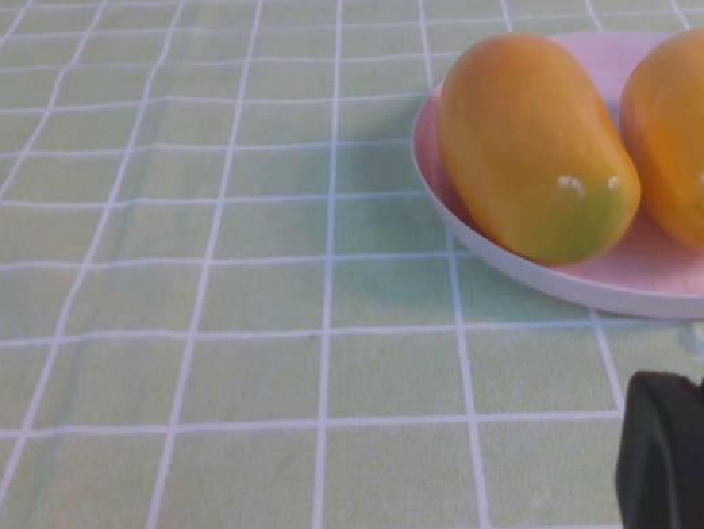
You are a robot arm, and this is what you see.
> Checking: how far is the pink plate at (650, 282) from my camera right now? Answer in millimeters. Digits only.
297
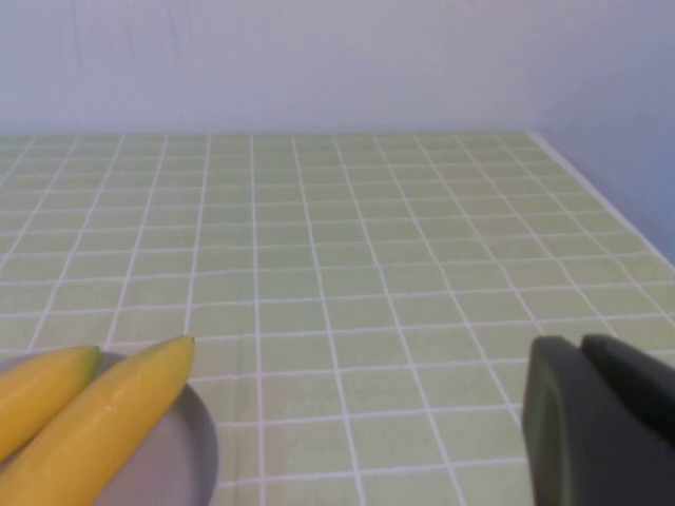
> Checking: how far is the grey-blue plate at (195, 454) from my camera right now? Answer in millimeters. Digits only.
338
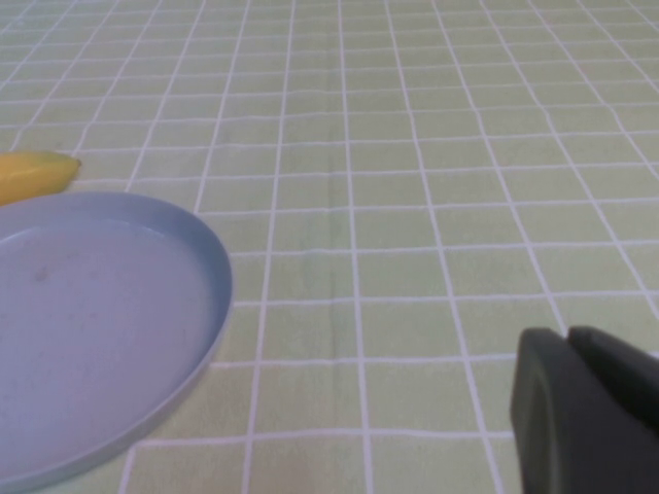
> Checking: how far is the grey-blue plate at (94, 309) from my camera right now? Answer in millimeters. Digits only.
323
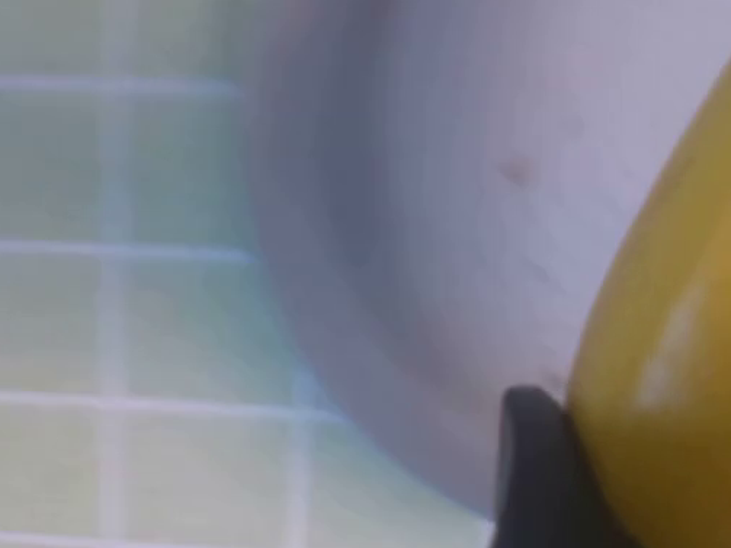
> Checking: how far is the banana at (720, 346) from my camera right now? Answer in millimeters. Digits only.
93
